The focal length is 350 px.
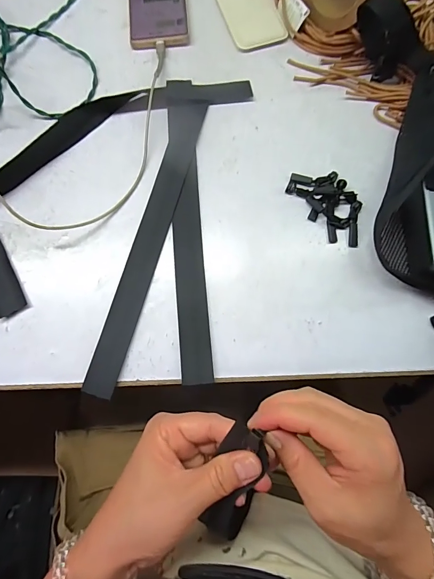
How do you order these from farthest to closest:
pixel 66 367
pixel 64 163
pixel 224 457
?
1. pixel 64 163
2. pixel 66 367
3. pixel 224 457

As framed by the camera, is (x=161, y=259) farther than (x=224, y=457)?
Yes

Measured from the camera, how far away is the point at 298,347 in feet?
1.167

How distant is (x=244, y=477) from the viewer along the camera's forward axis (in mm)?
235

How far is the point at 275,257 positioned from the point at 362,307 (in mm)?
101

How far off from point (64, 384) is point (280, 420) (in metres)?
0.213

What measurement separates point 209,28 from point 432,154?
12.30 inches

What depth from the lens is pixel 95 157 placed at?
397 mm

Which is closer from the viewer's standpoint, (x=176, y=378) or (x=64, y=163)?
(x=176, y=378)

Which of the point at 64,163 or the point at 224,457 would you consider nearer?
the point at 224,457

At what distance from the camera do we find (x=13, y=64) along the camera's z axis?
416 millimetres

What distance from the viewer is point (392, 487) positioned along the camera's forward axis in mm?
217

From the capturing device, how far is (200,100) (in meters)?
0.412

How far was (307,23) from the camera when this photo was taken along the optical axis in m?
0.418

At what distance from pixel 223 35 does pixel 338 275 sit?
33.4 centimetres

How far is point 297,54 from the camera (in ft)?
1.399

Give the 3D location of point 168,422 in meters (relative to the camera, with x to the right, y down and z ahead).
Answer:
(-0.036, 0.095, 0.257)

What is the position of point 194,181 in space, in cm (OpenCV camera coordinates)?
(-2.6, -12.1, 38.7)

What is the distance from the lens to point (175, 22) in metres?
0.426

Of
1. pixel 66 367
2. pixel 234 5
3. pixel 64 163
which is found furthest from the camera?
pixel 234 5

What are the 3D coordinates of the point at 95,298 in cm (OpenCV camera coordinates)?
(-12.5, 0.8, 35.6)

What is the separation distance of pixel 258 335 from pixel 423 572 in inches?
7.86

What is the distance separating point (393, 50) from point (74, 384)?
482mm
